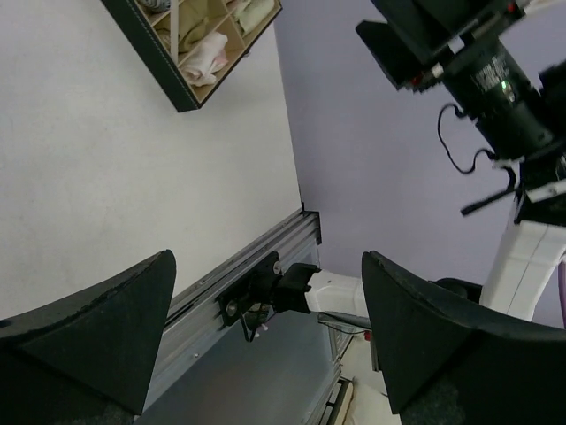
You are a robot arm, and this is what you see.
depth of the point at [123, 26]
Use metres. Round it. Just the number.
0.45
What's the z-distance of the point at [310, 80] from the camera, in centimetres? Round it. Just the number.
82
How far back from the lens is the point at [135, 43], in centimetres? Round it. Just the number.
47
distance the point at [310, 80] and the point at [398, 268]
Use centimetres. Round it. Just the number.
78
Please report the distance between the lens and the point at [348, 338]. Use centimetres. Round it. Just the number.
121
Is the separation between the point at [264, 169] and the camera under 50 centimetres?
no
